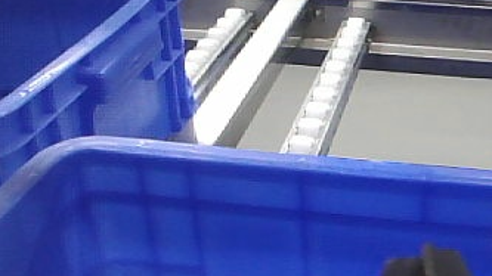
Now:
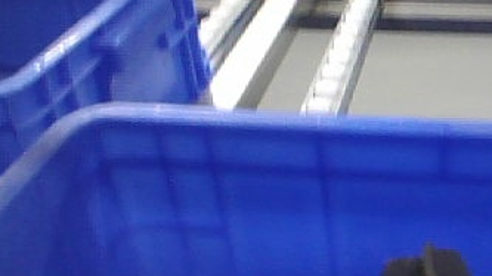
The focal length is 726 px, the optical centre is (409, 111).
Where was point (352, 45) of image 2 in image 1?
[337, 83]
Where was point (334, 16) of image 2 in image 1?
[321, 53]
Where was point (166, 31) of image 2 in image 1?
[152, 62]
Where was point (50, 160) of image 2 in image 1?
[30, 193]
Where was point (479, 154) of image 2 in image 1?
[460, 204]
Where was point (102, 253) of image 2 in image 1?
out of view
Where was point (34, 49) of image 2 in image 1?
[20, 75]
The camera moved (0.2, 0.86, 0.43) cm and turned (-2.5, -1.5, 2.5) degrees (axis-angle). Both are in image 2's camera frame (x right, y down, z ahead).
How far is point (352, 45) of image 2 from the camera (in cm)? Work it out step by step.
In image 1: (337, 83)
Lens distortion: small
Without the rotation = (337, 83) rotated by (2.5, 1.5, -2.5) degrees = (354, 54)
Shift in y = 54 - 45 = 9 px, too small to triangulate
Depth: about 86.9 cm
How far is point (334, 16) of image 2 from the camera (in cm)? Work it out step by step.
In image 1: (321, 53)
Lens distortion: small
Without the rotation = (321, 53) rotated by (2.5, 1.5, -2.5) degrees = (337, 25)
Shift in y = 25 - 16 = 9 px, too small to triangulate
Depth: about 104.6 cm
